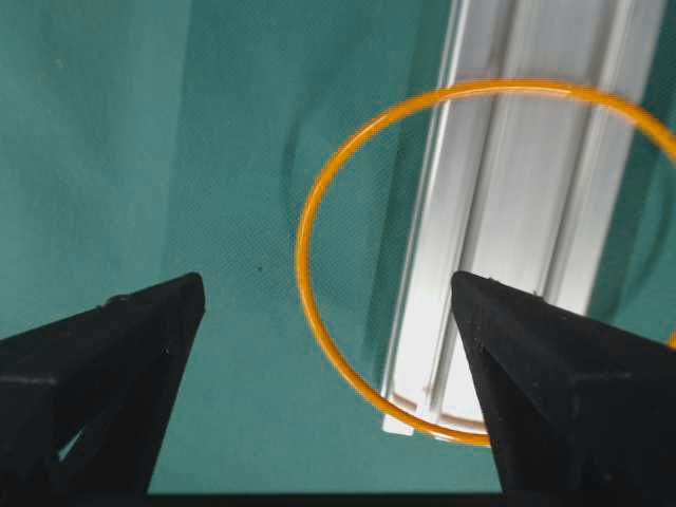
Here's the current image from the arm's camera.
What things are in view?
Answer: An orange loop, a grooved silver metal bar, a green surface and two black gripper fingers.
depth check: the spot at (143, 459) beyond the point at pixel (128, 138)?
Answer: no
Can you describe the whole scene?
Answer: A thin orange ring or loop lies across a silver, grooved metal bar on a green, cloth-like surface. Two dark gripper fingers reach in from the lower left and lower right, and the right one covers part of the loop.
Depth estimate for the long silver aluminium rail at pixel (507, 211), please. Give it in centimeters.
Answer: 22 centimeters
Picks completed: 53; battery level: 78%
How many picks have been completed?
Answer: 53 picks
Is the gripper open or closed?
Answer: The gripper is open, with a wide gap between its fingers.
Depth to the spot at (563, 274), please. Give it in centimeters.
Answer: 23 centimeters
